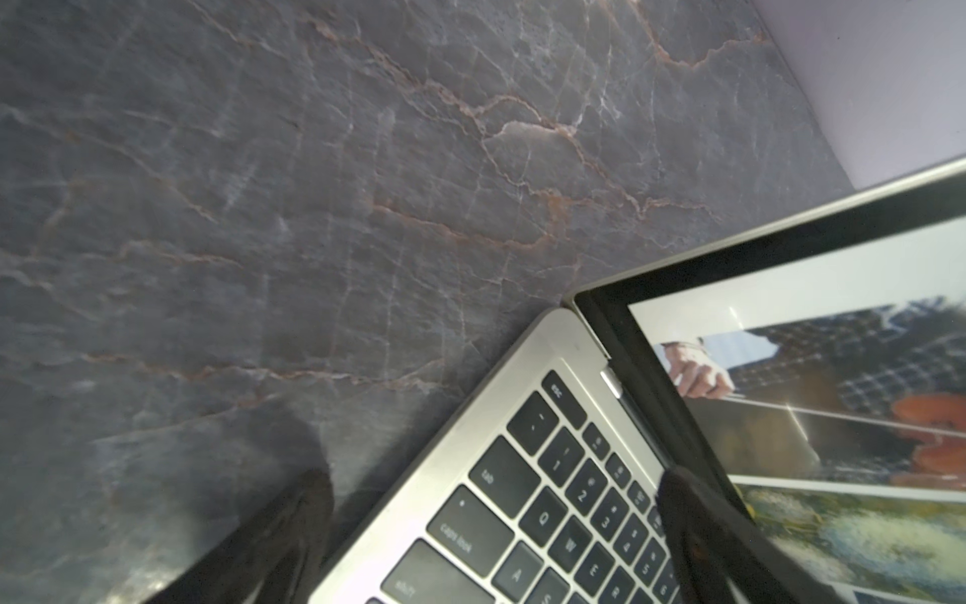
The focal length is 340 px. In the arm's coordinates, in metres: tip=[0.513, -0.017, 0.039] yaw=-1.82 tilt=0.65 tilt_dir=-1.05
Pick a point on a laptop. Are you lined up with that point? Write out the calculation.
Laptop: pixel (518, 514)
Where the gripper would land if lowered vertically: (467, 467)
Gap right in the image ~ 0.017 m
Gap up in the image ~ -0.019 m
Image right, in the arm's axes = (cos(yaw), sin(yaw)) = (cos(-1.82), sin(-1.82)) = (-0.247, -0.969)
Image up, in the arm's axes = (-sin(yaw), cos(yaw)) = (0.969, -0.247)
Move = gap right * image right + gap up * image up = 0.017 * (-0.247, -0.969) + (-0.019) * (0.969, -0.247) = (-0.023, -0.012) m
Target = tip + move = (0.513, -0.017) + (-0.023, -0.012) = (0.490, -0.029) m
Distance to move = sqrt((-0.023)**2 + (-0.012)**2) = 0.026 m
Lined up (within 0.02 m)? 0.026 >= 0.02, so no
